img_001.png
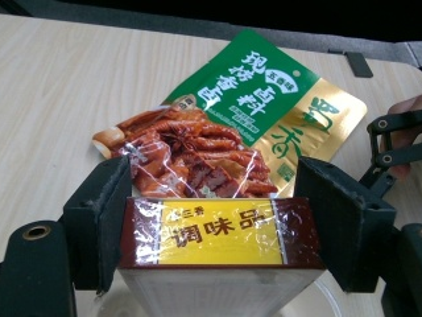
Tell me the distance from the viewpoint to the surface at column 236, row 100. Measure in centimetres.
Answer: 29.1 cm.
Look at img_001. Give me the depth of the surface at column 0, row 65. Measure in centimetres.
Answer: 29.2 cm.
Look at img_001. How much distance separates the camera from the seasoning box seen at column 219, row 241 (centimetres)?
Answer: 7.8 cm.
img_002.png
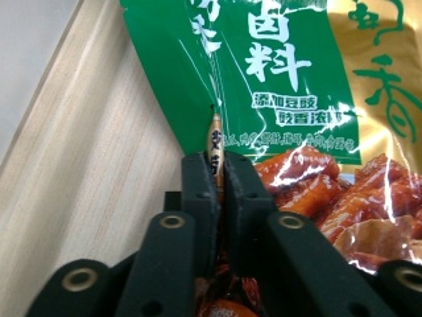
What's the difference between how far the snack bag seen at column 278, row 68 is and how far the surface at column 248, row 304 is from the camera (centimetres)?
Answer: 4.5 cm.
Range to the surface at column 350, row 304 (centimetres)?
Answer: 4.8 cm.
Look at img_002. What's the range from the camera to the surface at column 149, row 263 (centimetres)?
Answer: 5.5 cm.
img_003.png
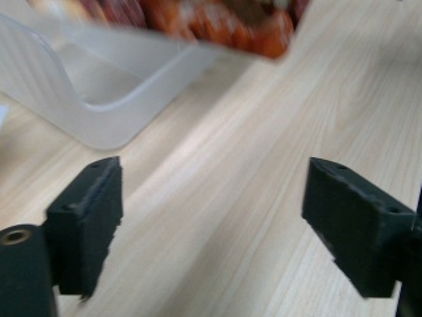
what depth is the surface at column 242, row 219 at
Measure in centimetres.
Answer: 18.6 cm.
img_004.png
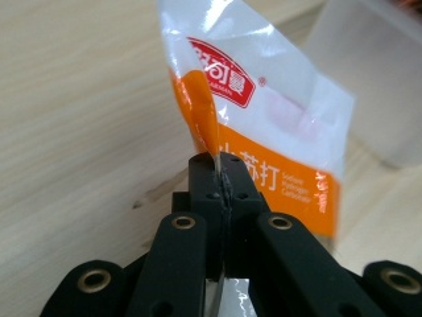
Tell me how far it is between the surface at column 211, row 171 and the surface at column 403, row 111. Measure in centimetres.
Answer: 17.4 cm.
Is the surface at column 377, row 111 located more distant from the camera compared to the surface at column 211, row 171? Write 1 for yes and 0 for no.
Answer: 1
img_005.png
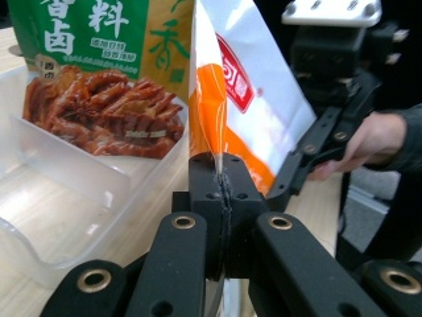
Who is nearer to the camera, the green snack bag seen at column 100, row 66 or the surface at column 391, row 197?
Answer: The green snack bag seen at column 100, row 66.
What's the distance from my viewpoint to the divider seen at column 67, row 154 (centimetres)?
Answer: 23.4 cm.
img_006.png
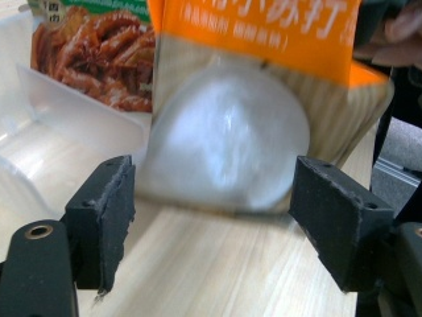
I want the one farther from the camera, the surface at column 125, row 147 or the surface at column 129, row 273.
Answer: The surface at column 125, row 147.
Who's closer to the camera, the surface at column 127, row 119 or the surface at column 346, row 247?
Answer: The surface at column 346, row 247.
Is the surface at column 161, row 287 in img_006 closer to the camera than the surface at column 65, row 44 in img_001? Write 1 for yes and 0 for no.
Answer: 1
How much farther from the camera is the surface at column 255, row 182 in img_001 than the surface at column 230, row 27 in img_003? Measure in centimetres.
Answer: 9.5 cm.
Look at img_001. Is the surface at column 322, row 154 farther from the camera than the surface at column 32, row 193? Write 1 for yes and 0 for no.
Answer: 1
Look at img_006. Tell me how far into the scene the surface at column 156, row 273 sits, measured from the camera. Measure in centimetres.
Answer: 20.0 cm.
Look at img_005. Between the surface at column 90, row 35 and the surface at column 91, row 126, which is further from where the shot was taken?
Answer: The surface at column 91, row 126.
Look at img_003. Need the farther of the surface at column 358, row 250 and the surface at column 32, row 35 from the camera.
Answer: The surface at column 32, row 35.
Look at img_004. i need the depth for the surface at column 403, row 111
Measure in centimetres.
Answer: 20.6 cm.
